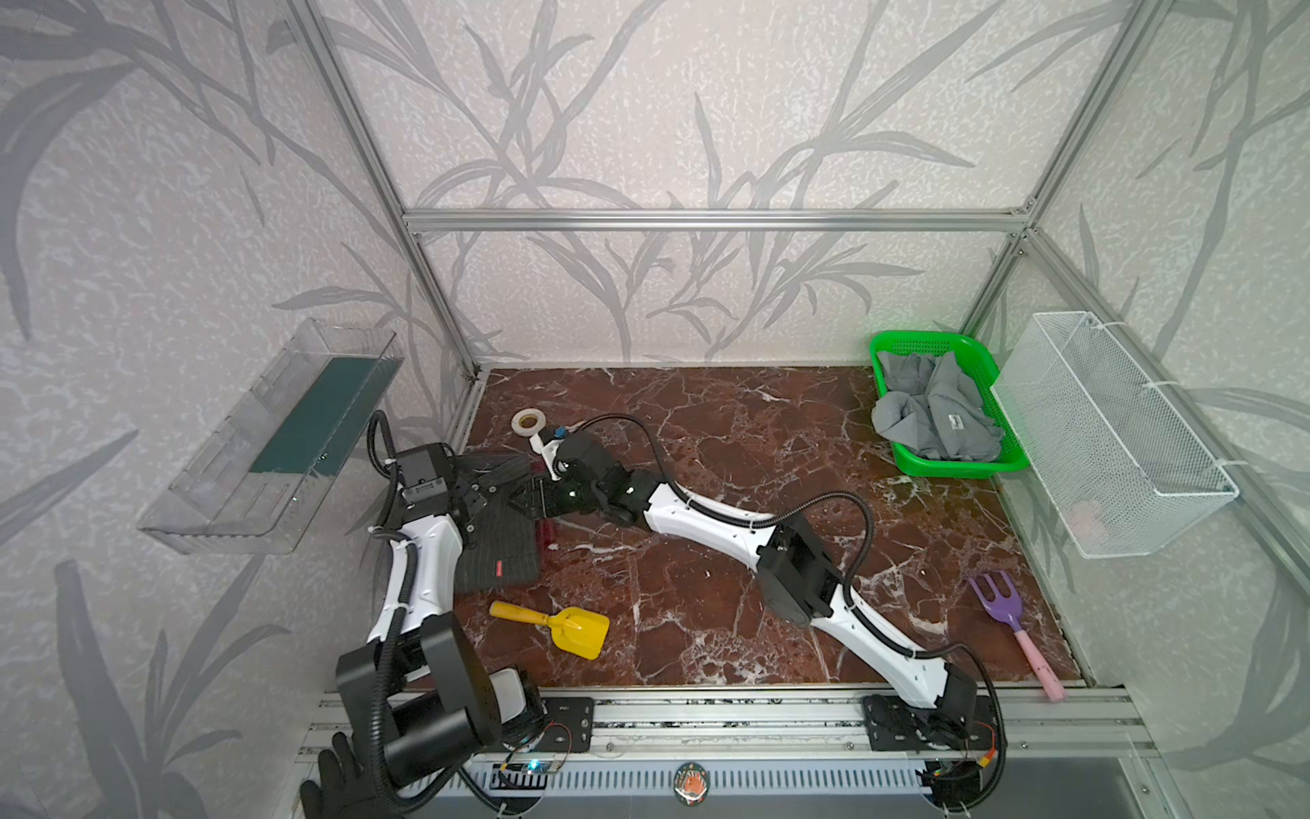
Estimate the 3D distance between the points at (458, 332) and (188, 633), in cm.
74.8
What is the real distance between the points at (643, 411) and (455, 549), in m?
0.63
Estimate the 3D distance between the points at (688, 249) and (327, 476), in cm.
74.4
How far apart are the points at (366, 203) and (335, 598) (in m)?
0.68
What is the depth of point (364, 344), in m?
0.89
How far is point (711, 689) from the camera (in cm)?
80.5
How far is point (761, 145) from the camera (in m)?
0.89
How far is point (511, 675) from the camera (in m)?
0.65
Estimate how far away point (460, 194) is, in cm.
94.8
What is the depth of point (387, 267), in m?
0.96
